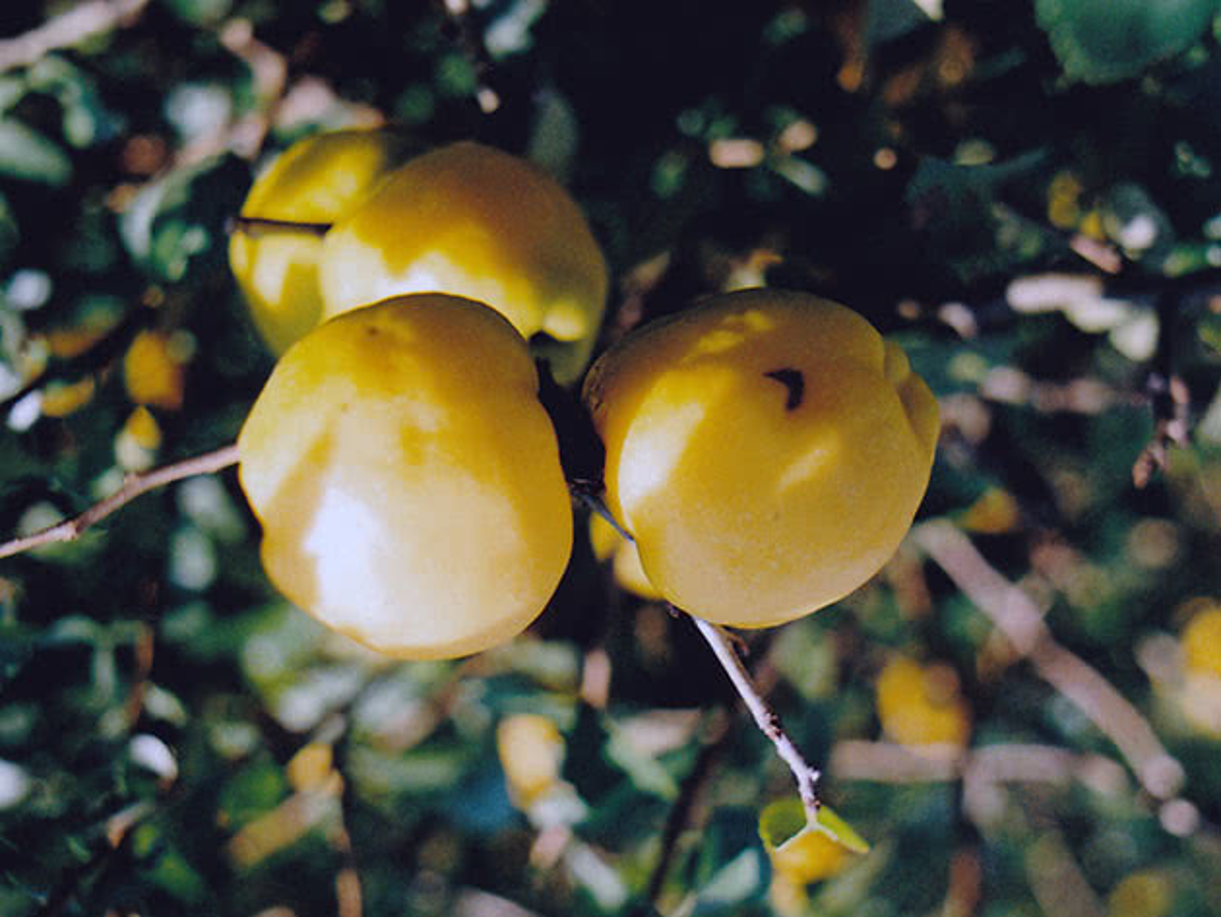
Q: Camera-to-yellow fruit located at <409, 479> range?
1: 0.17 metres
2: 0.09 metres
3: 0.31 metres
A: 1: 0.17 metres
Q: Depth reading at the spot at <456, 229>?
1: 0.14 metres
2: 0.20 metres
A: 2: 0.20 metres
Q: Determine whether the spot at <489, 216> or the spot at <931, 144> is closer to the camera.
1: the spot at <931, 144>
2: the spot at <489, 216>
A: 2: the spot at <489, 216>
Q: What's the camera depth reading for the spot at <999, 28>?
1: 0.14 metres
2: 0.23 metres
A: 2: 0.23 metres
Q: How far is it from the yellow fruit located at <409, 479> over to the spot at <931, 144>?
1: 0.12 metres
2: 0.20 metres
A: 1: 0.12 metres
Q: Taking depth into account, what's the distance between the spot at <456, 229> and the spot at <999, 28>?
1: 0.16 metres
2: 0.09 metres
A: 2: 0.09 metres
